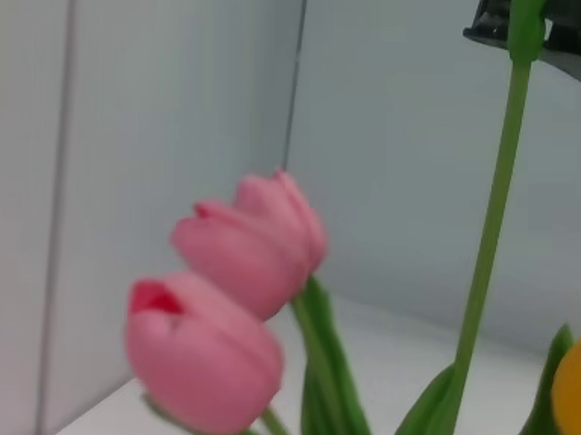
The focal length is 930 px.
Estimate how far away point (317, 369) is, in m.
0.314
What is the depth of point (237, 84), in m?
0.945
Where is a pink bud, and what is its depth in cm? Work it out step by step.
Position in the image: (204, 358)
Opposite edges: (131, 305), (266, 407)
Size in pixels = sqrt((266 - 131)**2 + (407 - 305)**2) = 169 px
True size ~ 4.4 cm
Distance = focal length * true size / size in pixels = 930 * 4.4 / 169 = 24.2 cm
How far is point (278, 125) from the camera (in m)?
1.076
